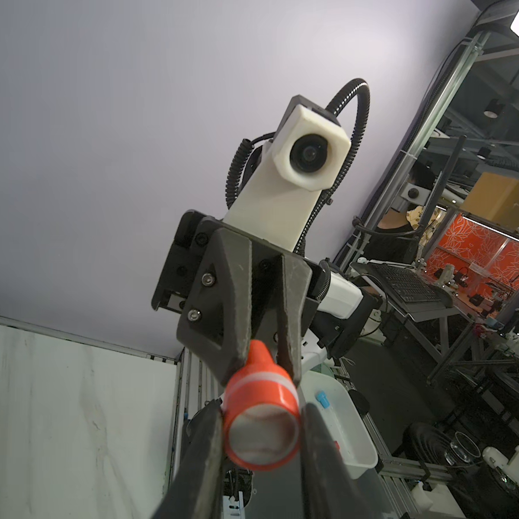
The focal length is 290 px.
The photo places the stamp cap @ (262,404) at a depth of 3.3 inches.
To center the stamp cap @ (262,404) on the tool axis, the gripper moves 0.0 inches left and 0.6 inches up.
